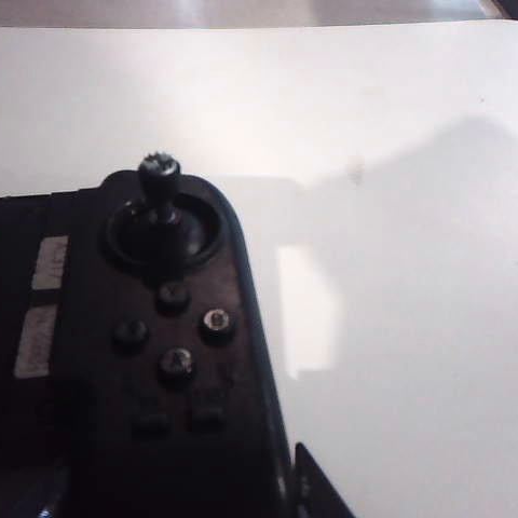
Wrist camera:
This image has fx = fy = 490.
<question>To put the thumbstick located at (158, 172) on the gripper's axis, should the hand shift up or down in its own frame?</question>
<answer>Shift up.</answer>
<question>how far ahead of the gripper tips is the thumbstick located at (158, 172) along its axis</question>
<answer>3.8 centimeters or so.</answer>
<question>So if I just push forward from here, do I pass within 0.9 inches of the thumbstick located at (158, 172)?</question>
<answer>No</answer>
